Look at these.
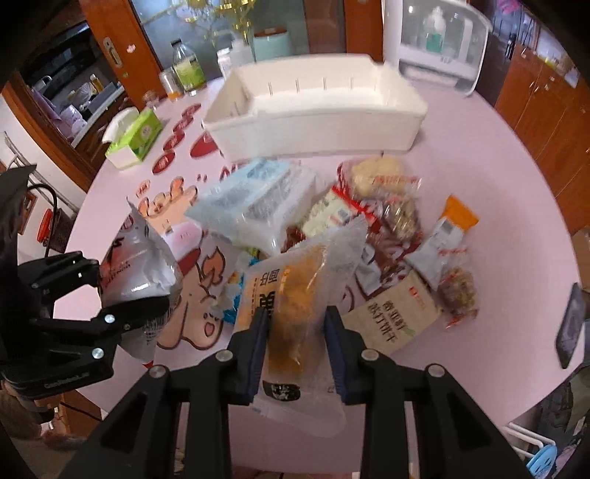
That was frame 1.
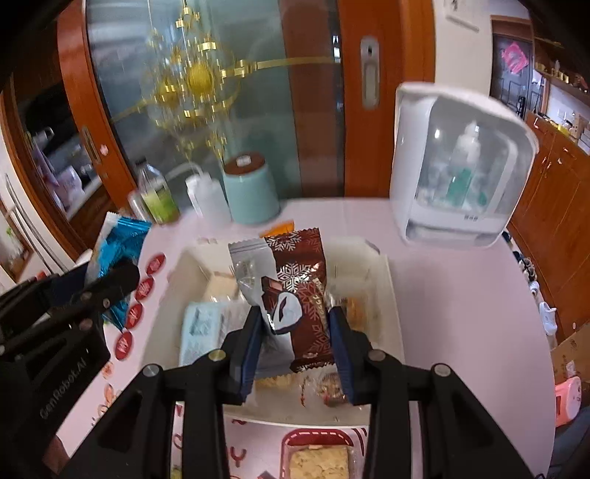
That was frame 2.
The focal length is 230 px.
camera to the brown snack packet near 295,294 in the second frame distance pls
12 centimeters.
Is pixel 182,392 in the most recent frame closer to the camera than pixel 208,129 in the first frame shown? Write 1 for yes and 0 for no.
1
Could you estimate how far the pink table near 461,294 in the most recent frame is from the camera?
32 centimeters.
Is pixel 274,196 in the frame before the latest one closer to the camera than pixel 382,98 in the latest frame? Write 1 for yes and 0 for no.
1
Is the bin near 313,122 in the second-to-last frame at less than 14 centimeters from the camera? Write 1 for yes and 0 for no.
0
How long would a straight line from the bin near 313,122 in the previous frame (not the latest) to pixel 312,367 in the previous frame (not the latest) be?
27 centimeters.
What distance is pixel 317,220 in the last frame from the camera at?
48 centimeters.
